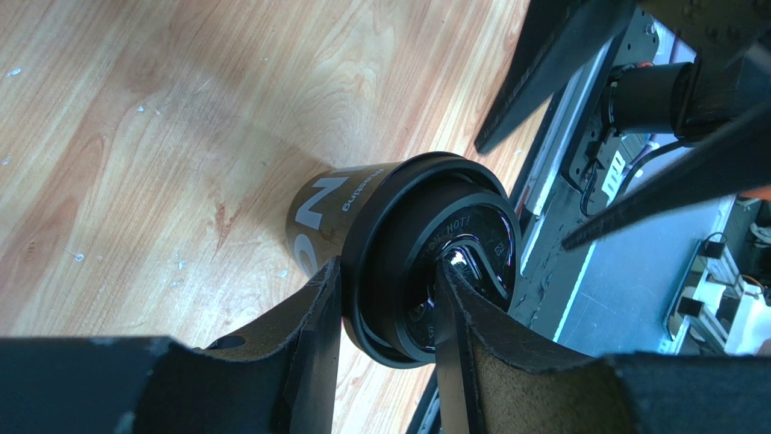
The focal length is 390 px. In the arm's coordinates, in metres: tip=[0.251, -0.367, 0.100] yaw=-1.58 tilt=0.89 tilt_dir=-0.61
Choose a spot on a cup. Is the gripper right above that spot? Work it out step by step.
Cup: at (337, 210)
Going straight down, the gripper lands at: (389, 270)
Error right in the image ≈ -0.008 m
Error up in the image ≈ 0.021 m
Image right, in the arm's axes = (cos(yaw), sin(yaw)) = (cos(-1.58), sin(-1.58)) = (-0.009, -1.000)
Image up, in the arm's axes = (-sin(yaw), cos(yaw)) = (1.000, -0.009)
Move = error right × image right + error up × image up = -0.008 × (-0.009, -1.000) + 0.021 × (1.000, -0.009) = (0.021, 0.008) m
Target = tip + move = (0.251, -0.367) + (0.021, 0.008) = (0.272, -0.359) m
Length of the move = √(0.021² + 0.008²) = 0.022 m
Lined up (within 0.02 m)? 0.022 ≥ 0.02, so no
